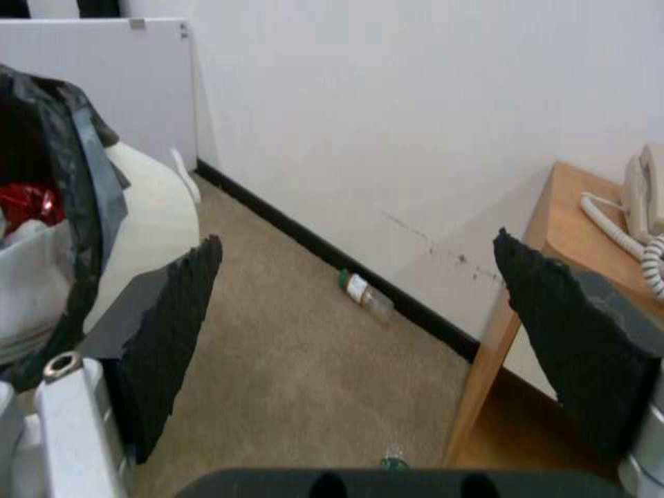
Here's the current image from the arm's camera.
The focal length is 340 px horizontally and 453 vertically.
How far away from the viewer does the point at 194,158 sit?
A. 15.6 cm B. 124.1 cm C. 62.1 cm D. 31.1 cm
B.
I'd like to know which is nearer the camera: the point at 311,77 or the point at 200,410.
A. the point at 200,410 B. the point at 311,77
A.
Which is at a greater distance from the camera, the point at 353,238 or the point at 559,74?
A. the point at 559,74 B. the point at 353,238
B.
Depth estimate for the point at 319,362, please.
A. 112.9 cm B. 39.3 cm C. 79.4 cm D. 55.9 cm
C.
Length of the straight line joining the point at 319,362 and the point at 353,238?
A. 45.8 cm B. 28.9 cm C. 18.3 cm
B.
